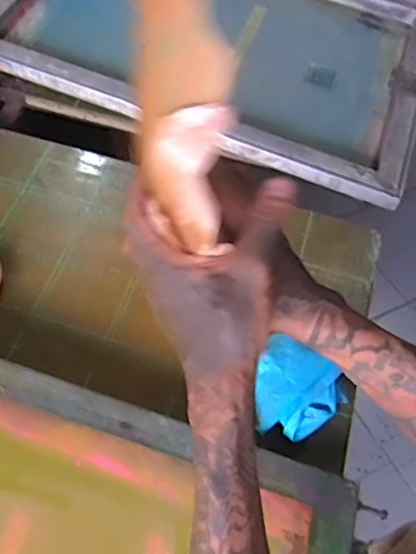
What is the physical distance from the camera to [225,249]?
0.36 m

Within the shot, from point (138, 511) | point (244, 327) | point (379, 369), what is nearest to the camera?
point (244, 327)

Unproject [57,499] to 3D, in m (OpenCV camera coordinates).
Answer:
(-0.144, 0.215, 0.498)

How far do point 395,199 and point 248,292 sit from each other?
1.819 feet

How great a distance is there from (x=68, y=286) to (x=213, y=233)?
0.42 m

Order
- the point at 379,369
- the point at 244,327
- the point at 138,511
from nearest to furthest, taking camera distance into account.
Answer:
the point at 244,327 → the point at 379,369 → the point at 138,511

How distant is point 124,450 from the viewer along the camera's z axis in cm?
53.7

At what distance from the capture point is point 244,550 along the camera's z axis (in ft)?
0.98

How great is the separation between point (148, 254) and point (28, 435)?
277 mm

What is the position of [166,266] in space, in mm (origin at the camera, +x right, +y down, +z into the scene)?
(-28, -5, 358)

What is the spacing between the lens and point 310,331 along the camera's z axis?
39.4cm

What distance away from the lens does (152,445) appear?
543 mm

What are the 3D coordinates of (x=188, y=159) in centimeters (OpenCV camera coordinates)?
(-1.2, -6.1, 30.3)

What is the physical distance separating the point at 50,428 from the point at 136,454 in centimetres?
9.2

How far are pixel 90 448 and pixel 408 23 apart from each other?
0.95m

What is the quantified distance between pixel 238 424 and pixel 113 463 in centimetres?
25.3

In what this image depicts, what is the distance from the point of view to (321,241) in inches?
30.24

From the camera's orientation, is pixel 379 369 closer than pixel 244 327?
No

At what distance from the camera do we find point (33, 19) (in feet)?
3.06

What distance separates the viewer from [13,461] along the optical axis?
1.673ft

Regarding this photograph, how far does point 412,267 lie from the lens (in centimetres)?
165.7
